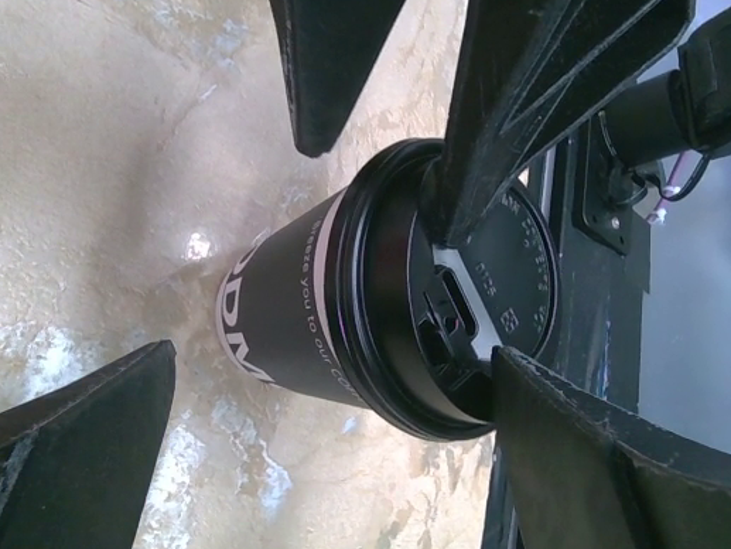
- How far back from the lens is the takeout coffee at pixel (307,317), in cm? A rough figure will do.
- 16 cm
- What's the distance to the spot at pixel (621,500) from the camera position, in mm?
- 76 mm
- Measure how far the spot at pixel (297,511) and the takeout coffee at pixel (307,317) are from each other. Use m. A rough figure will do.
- 0.13 m
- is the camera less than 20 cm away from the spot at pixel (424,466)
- No
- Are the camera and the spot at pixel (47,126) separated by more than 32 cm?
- No
